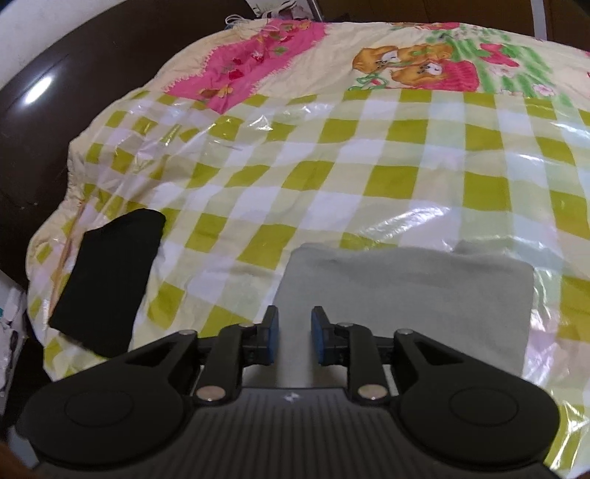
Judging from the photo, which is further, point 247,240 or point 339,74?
point 339,74

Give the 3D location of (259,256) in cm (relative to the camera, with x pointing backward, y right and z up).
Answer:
(-30.5, -3.5, -1.2)

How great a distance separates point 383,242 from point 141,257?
1.154 feet

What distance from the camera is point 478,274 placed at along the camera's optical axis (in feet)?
0.519

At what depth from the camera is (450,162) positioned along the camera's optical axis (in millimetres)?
280

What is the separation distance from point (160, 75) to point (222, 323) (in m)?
0.841

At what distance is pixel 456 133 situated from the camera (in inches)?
11.99

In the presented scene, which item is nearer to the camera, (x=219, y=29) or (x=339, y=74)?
(x=339, y=74)

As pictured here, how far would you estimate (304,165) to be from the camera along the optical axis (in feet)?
1.237

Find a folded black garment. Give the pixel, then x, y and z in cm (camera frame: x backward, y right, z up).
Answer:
(110,279), at (-37.1, -29.2, -5.5)

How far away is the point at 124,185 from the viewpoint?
1.765 ft

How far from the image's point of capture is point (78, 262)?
1.358 feet

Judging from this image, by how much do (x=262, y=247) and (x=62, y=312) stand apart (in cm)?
39.3

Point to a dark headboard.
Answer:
[55, 92]

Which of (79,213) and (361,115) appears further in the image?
(79,213)

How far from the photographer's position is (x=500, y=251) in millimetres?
196

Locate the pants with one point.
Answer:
(405, 290)

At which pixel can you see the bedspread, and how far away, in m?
(368, 165), 0.326 m

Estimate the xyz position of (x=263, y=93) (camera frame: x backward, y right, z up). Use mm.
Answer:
(-565, -66, 354)

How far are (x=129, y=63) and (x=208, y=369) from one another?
1158 mm

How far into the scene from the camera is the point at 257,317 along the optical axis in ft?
0.862
